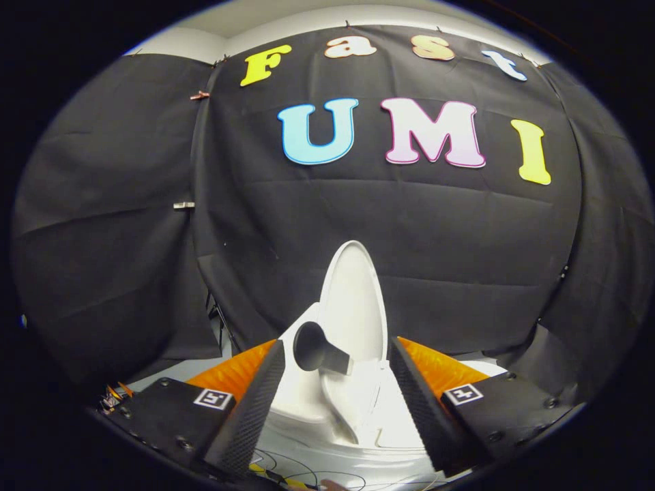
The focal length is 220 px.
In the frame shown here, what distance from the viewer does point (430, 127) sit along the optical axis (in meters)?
0.640

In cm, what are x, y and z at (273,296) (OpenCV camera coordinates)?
(-26.4, 28.6, 104.5)

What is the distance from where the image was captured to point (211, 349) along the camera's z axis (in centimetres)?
116.4

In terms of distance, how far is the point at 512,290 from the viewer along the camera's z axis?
2.189 ft

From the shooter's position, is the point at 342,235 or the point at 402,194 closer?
the point at 402,194

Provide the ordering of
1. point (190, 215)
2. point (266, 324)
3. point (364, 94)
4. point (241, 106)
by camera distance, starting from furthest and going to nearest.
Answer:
point (266, 324) → point (190, 215) → point (241, 106) → point (364, 94)

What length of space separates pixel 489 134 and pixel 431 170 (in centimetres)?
32.1

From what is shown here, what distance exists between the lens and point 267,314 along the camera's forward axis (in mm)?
1112

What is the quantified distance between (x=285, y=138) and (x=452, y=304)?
1.034 m

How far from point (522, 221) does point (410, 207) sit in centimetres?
45.9

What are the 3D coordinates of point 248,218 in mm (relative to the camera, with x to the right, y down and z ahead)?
(-367, -145, 982)

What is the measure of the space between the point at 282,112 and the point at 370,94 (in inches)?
14.98

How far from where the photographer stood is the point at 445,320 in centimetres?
79.4

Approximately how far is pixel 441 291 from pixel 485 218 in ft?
1.184

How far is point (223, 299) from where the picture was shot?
1.108 m

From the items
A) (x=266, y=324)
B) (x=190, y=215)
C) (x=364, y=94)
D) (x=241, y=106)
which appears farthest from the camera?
(x=266, y=324)

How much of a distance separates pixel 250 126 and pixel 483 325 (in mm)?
1472

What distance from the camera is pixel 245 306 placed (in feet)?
3.760

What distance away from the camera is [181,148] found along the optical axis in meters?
0.849

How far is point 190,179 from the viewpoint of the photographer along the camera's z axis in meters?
0.938

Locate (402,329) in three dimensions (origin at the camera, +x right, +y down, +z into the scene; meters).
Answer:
(0.325, 0.414, 0.867)

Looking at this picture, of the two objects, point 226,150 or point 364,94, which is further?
point 226,150

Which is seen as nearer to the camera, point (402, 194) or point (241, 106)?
point (402, 194)
